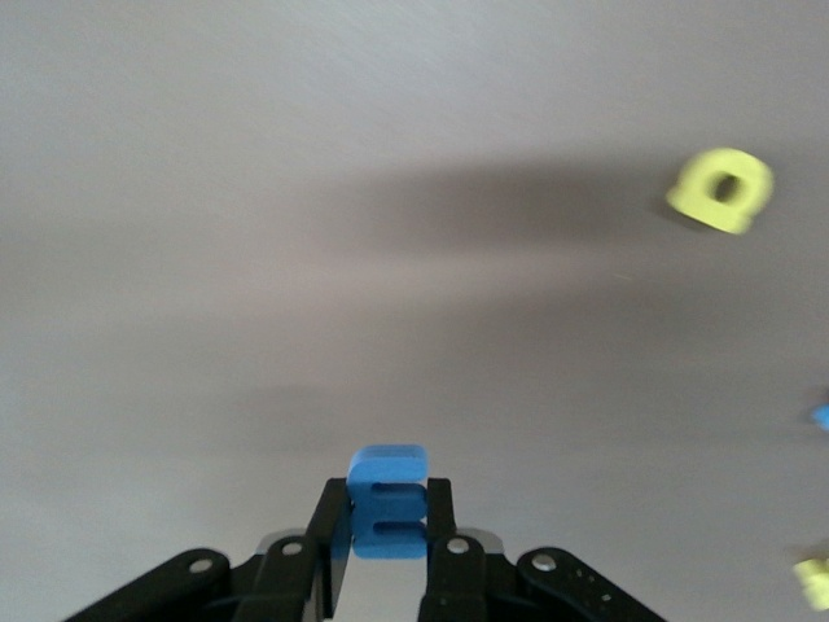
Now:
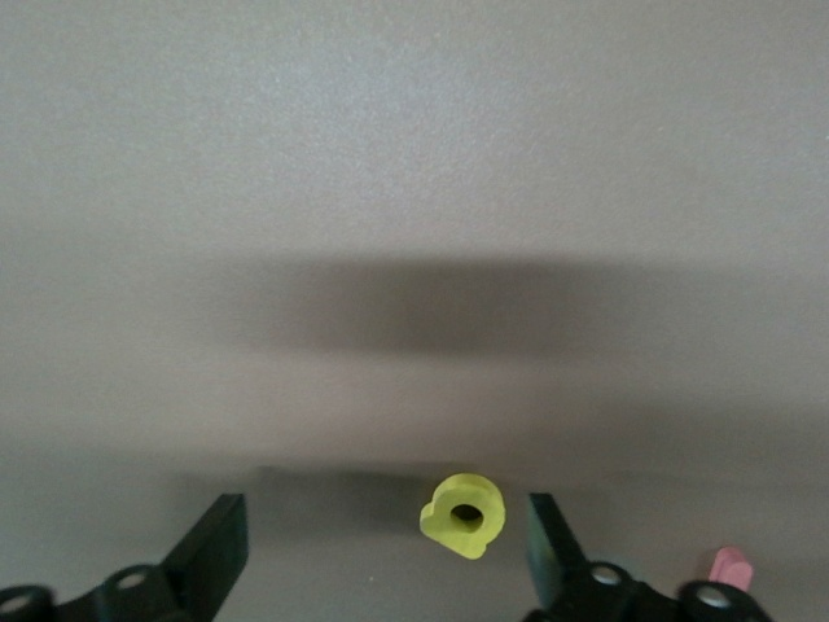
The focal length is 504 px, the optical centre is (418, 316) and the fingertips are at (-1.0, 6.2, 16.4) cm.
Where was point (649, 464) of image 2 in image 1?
out of view
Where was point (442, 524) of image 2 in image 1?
[700, 199]
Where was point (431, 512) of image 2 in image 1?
[689, 189]
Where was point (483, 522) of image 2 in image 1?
[747, 193]
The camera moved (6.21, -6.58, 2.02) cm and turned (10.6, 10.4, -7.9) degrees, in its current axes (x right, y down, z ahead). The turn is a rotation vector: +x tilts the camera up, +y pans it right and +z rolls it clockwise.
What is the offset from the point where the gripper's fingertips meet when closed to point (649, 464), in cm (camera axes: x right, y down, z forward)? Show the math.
Match in image 1: out of view, so can't triangulate
Depth by eye ≈ 16.9 cm
Right of the camera = (x - centre x) · depth / focal length = (649 - 418) · 16.9 / 504 = 7.7 cm
Down from the camera = (y - centre y) · depth / focal length = (464 - 316) · 16.9 / 504 = 5.0 cm
From the fingertips = (right, down, depth) - fingertips = (7.7, 5.0, 16.9) - (-1.0, 6.2, 16.4) = (8.7, -1.2, 0.5) cm
Would the fingertips close on that exact spot? no
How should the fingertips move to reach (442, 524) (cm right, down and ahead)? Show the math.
Match in image 1: (700, 199)
Lens distortion: small
Without the rotation = (700, 199) rotated by (-10.6, -10.4, 7.9) degrees = (592, 329)
Shift in y = 329 - 524 = -195 px
Pixels from centre = 329 - 316 = 13 px
Depth = (focal length · move down - pixels from centre · move ahead) / shift = (504 · (-6.58) - 13 · 2.02) / (-195) = (-3316.32 - 26.26) / (-195) = -3342.58 / (-195) = 17.1 cm
Right of the camera = (x - centre x) · depth / focal length = (442 - 418) · 17.1 / 504 = 0.8 cm
Down from the camera = (y - centre y) · depth / focal length = (524 - 316) · 17.1 / 504 = 7.1 cm
From the fingertips = (right, down, depth) - fingertips = (0.8, 7.1, 17.1) - (-1.0, 6.2, 16.4) = (1.8, 0.9, 0.7) cm
Would the fingertips close on that exact spot? maybe
